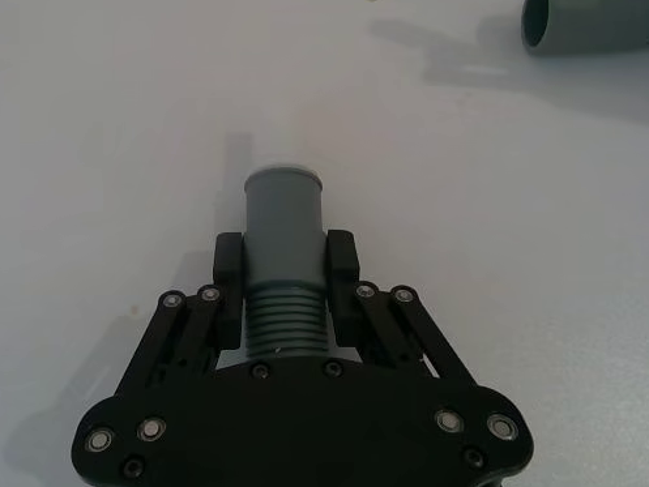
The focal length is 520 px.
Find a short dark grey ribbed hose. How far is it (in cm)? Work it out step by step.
Location: (284, 320)
Edge pixels: (245, 263), (324, 261)
Size in pixels = √((324 - 245)² + (263 - 261)²) = 79 px
Actual size ≈ 2.3 cm
Depth = focal length × actual size / size in pixels = 520 × 2.3 / 79 = 15.1 cm
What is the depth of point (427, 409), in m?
0.099
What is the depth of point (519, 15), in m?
0.217
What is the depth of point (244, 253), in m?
0.151
